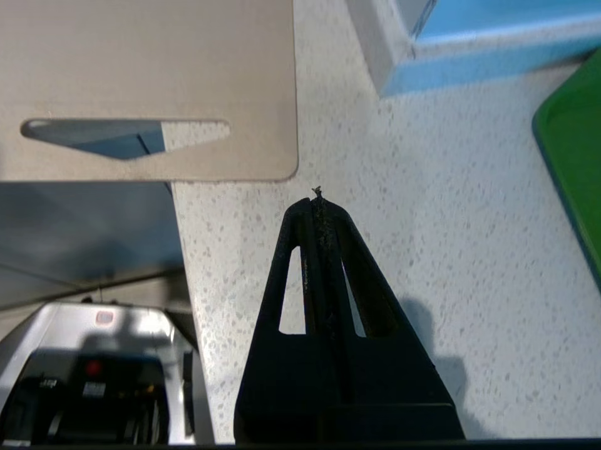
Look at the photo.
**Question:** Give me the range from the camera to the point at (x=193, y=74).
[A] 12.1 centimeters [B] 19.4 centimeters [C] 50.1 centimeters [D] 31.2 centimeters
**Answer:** D

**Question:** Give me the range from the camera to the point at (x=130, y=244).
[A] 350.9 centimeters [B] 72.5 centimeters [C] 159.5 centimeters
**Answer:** B

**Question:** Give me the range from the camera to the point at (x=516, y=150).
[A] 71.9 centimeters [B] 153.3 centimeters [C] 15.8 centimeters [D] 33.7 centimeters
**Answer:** D

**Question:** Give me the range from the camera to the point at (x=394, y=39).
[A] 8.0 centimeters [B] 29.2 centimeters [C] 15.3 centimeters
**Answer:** B

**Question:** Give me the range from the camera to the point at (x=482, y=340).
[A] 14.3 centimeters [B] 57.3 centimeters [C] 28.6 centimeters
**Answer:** C

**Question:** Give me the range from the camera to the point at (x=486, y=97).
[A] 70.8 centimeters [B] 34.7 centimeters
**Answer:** B

